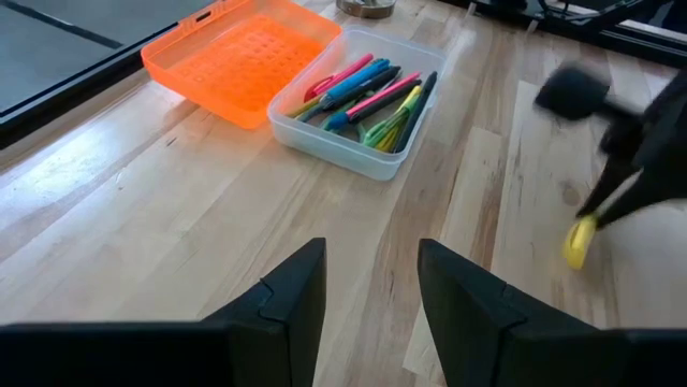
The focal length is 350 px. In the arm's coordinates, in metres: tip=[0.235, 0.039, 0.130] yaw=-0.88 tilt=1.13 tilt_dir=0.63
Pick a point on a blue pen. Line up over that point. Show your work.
Blue pen: at (354, 81)
Where the gripper would land: below the image
Error right in the image ≈ 0.010 m
Error up in the image ≈ 0.299 m
Image right, in the arm's axes = (cos(yaw), sin(yaw)) = (cos(-0.88), sin(-0.88)) = (0.637, -0.771)
Image up, in the arm's axes = (-sin(yaw), cos(yaw)) = (0.771, 0.637)
Move = error right × image right + error up × image up = 0.010 × (0.637, -0.771) + 0.299 × (0.771, 0.637) = (0.237, 0.183) m
Goal = tip + move = (0.235, 0.039) + (0.237, 0.183) = (0.472, 0.222) m
Distance to move = √(0.237² + 0.183²) = 0.299 m
Lined up before the move (within 0.02 m)? 0.299 ≥ 0.02, so no
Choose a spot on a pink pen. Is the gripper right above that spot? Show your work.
Pink pen: at (333, 80)
Where the gripper would land: below the image
Error right in the image ≈ -0.014 m
Error up in the image ≈ 0.305 m
Image right, in the arm's axes = (cos(yaw), sin(yaw)) = (cos(-0.88), sin(-0.88)) = (0.637, -0.771)
Image up, in the arm's axes = (-sin(yaw), cos(yaw)) = (0.771, 0.637)
Move = error right × image right + error up × image up = -0.014 × (0.637, -0.771) + 0.305 × (0.771, 0.637) = (0.226, 0.205) m
Goal = tip + move = (0.235, 0.039) + (0.226, 0.205) = (0.461, 0.244) m
Distance to move = √(0.226² + 0.205²) = 0.305 m
Lined up (within 0.02 m)? 0.305 ≥ 0.02, so no
